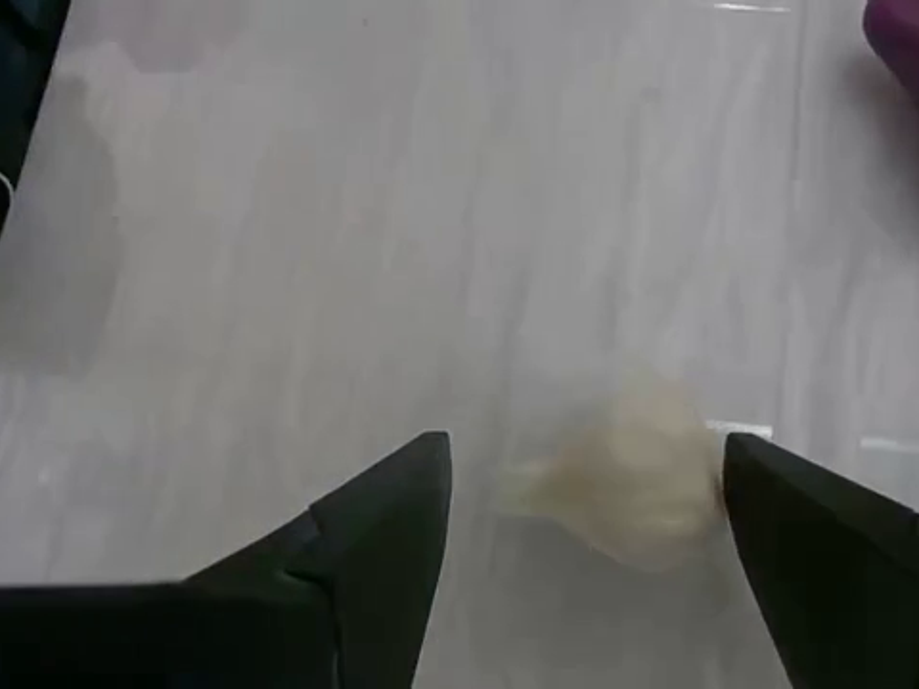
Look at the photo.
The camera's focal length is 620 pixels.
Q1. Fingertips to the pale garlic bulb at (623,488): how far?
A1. 0.010 metres.

